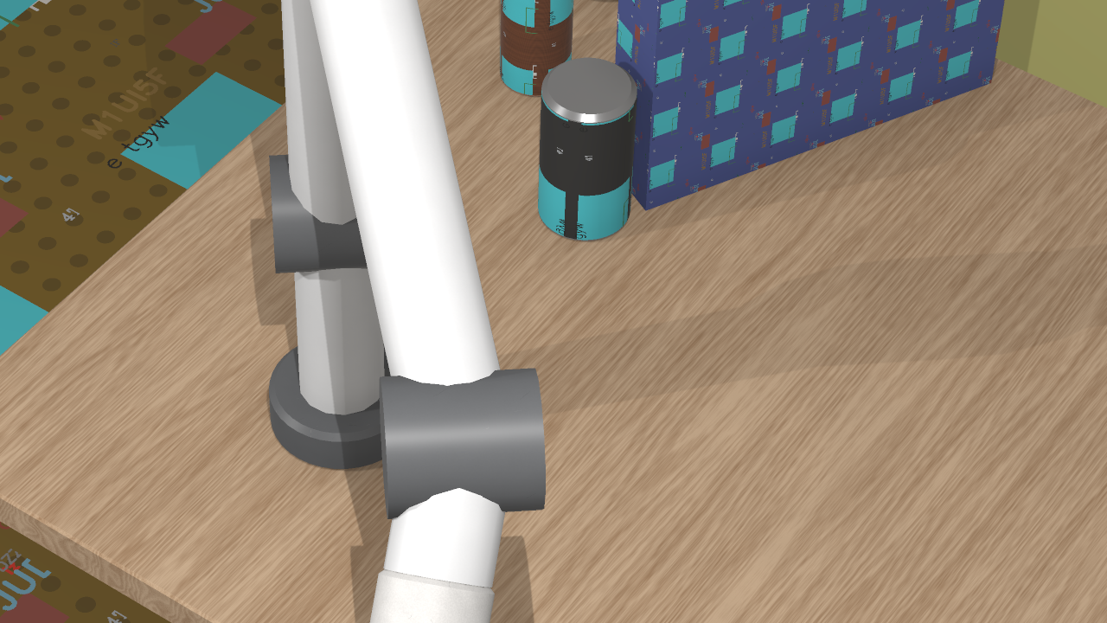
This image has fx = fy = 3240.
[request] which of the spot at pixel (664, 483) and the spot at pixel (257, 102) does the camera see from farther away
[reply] the spot at pixel (257, 102)
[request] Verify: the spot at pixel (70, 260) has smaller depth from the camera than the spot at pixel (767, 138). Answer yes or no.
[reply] no
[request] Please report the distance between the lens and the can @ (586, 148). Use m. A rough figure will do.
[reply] 2.2 meters
